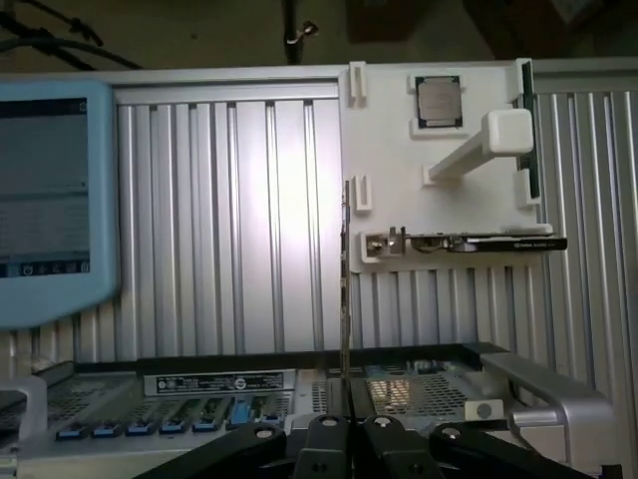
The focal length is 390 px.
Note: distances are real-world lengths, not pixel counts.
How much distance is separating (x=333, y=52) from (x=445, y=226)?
1095 millimetres

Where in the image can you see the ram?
(344,289)

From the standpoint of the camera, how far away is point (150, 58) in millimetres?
1273

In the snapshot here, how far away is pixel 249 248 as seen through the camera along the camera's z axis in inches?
15.62

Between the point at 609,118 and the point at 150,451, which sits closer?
the point at 150,451

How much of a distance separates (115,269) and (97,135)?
0.415ft

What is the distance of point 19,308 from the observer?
1.138 feet

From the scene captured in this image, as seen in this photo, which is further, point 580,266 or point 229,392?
point 580,266

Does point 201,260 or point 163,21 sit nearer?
point 201,260

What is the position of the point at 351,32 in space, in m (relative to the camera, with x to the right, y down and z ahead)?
(0.107, -0.686, 1.263)

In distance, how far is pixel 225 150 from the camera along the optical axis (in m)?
0.402

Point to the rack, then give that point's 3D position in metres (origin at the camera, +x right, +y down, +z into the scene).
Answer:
[400,159], at (0.083, -0.086, 0.397)

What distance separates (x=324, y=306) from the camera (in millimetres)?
397

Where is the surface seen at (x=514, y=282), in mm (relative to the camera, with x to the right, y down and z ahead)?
(204, 40, 406)

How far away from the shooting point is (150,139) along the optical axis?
1.315 feet

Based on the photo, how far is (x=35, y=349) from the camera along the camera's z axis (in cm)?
38.1

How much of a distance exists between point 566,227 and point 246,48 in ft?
3.899

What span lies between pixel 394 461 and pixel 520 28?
140.9 centimetres

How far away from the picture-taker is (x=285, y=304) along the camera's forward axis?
39.5 cm
